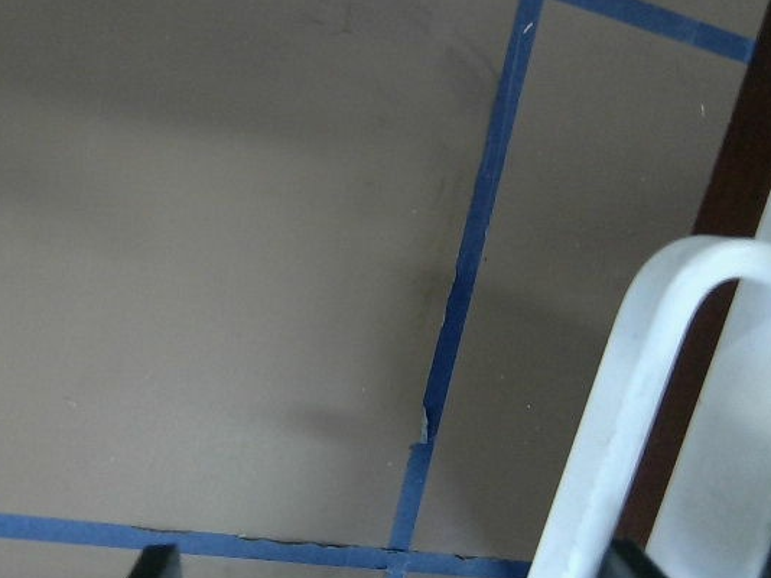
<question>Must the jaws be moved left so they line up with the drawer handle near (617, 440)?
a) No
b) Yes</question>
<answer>a</answer>
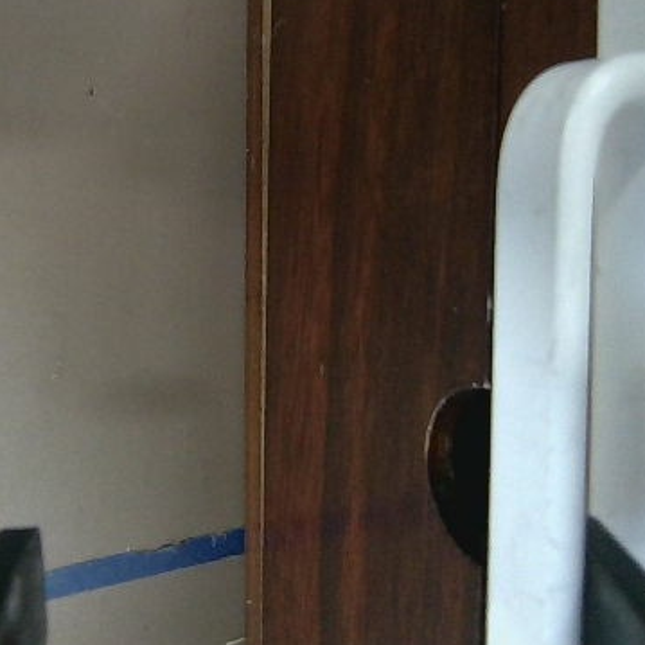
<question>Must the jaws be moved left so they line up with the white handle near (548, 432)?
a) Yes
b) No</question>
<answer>b</answer>
